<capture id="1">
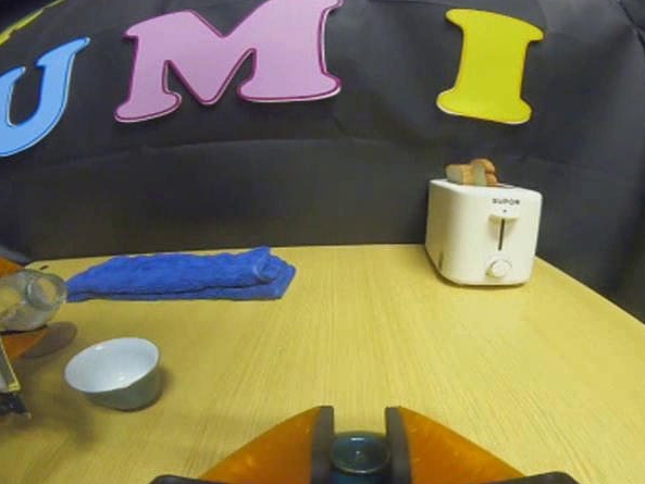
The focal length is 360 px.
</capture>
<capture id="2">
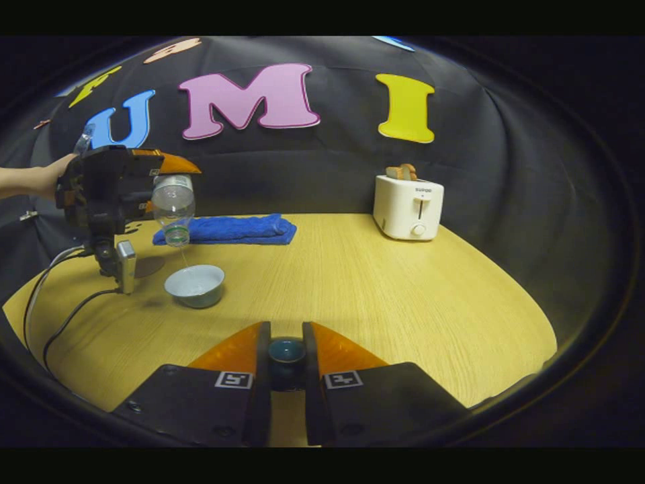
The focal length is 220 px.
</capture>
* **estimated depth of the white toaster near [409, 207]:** 44.7 centimeters
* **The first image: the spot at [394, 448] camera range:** 9.2 centimeters
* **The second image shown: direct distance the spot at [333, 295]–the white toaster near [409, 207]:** 28.0 centimeters
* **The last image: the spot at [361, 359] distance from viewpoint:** 9.0 centimeters
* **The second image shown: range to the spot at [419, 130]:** 51.8 centimeters
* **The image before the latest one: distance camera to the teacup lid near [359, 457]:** 9.7 centimeters
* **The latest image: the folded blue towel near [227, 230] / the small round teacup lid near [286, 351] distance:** 45.0 centimeters
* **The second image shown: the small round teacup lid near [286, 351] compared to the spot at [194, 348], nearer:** The small round teacup lid near [286, 351]
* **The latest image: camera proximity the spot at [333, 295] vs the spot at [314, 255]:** The spot at [333, 295]
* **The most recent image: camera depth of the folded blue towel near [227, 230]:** 49.2 centimeters
